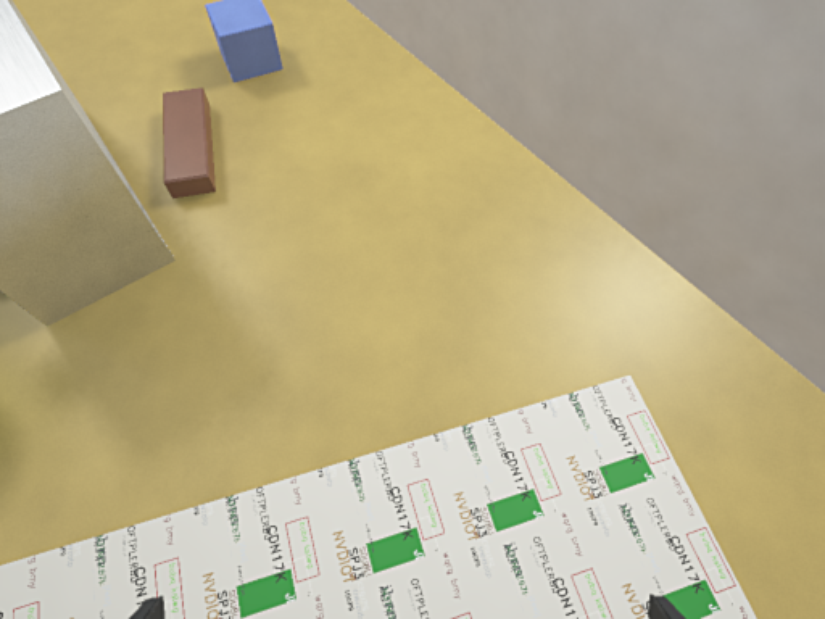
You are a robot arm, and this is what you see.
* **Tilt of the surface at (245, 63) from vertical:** 0 deg
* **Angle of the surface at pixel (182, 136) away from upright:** 90 deg
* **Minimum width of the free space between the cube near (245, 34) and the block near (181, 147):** 2.5cm
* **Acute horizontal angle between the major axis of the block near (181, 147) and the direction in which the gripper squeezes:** 78 deg
